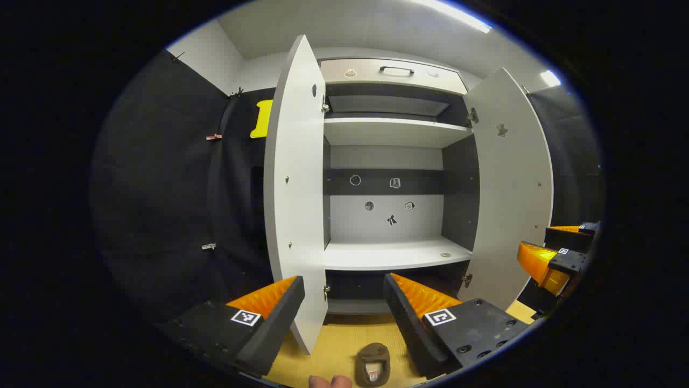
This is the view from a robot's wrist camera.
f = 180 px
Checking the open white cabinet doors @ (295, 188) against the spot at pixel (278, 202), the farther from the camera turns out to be the open white cabinet doors @ (295, 188).
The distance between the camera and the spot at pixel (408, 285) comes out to 11.2cm.
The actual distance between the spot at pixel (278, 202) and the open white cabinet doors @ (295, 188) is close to 6.2cm.
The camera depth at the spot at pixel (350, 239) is 67.6cm.
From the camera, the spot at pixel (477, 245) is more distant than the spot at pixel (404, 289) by 27.9cm.
